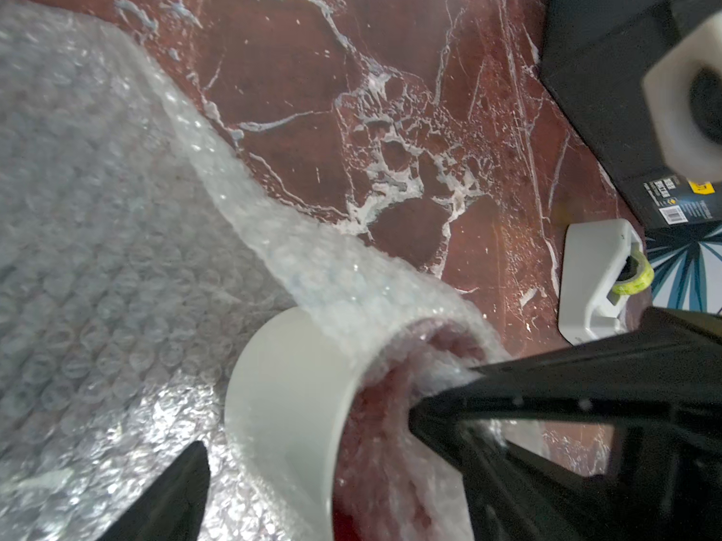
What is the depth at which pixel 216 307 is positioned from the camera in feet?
0.47

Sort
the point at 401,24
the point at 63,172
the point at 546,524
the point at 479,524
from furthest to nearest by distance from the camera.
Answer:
the point at 401,24, the point at 63,172, the point at 479,524, the point at 546,524

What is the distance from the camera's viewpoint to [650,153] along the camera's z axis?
405mm

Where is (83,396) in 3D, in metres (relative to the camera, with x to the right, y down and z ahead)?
(-0.103, 0.044, 0.110)

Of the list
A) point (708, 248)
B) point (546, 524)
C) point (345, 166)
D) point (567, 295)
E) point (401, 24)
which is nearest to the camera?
point (546, 524)

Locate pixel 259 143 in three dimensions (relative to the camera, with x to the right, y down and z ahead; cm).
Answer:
(-5.3, -6.2, 16.3)

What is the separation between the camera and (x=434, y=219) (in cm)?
24.1

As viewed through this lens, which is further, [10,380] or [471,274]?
[471,274]

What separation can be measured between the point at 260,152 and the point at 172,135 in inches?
1.61

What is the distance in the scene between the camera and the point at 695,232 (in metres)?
0.54

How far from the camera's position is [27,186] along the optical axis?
0.11 m

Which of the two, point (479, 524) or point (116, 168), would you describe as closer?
point (479, 524)

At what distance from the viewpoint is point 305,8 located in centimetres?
18.8

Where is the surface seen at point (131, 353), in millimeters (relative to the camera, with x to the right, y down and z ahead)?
(-92, 31, 121)

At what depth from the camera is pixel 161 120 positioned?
0.14 meters

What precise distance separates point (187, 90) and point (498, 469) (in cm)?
17.9

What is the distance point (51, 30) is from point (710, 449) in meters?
0.23

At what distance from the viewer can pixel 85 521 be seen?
0.355 feet

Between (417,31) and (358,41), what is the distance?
0.06m

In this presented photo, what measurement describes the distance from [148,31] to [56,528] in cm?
18.8

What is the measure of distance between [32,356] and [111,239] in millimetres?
46

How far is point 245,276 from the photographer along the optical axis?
0.500 ft

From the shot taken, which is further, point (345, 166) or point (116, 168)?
point (345, 166)
